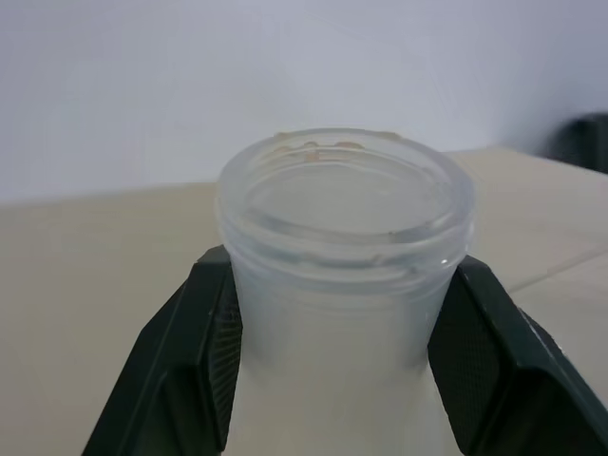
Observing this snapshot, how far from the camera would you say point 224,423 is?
0.224 ft

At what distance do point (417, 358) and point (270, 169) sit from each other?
0.053m

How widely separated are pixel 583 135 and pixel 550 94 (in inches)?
6.45

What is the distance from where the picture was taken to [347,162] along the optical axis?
0.092 metres

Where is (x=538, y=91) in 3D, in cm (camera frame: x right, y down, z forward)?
(48.9, -28.9, 77.1)

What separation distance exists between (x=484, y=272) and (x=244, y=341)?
0.051 m

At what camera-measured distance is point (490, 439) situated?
0.065 metres

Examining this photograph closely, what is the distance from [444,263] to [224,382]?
45mm

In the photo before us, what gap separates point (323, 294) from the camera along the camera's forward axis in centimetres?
6.5

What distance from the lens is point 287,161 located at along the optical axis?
90 mm

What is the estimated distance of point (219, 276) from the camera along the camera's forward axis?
0.070 m

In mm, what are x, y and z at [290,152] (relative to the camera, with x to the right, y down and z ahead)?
(-3, -19, 92)

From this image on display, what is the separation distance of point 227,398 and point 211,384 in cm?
1.0

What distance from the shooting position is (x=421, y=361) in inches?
3.21

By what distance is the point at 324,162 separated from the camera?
9.1 cm

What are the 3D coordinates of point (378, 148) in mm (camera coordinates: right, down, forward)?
(19, -20, 93)

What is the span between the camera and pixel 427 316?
0.239 feet
